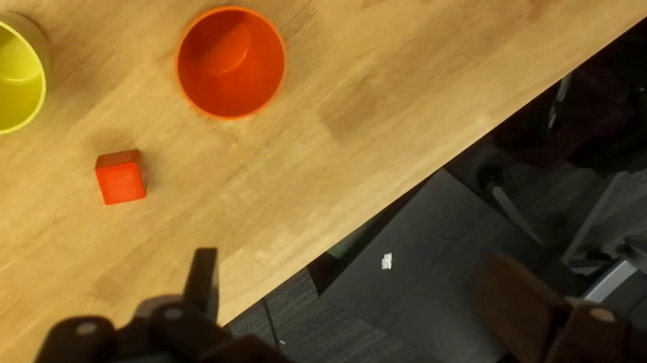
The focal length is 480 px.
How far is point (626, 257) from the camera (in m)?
1.008
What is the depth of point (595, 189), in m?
1.424
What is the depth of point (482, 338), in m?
1.039
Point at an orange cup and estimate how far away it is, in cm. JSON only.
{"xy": [231, 64], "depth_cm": 41.2}
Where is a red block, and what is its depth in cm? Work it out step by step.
Position in the image: (122, 177)
Endpoints: (116, 152), (124, 202)
Size in the image = √((124 − 116)² + (202 − 152)²) = 51 px
Physical size ≈ 4.4 cm
Distance = focal length × physical size ÷ size in the image = 480 × 4.4 ÷ 51 = 41.4 cm
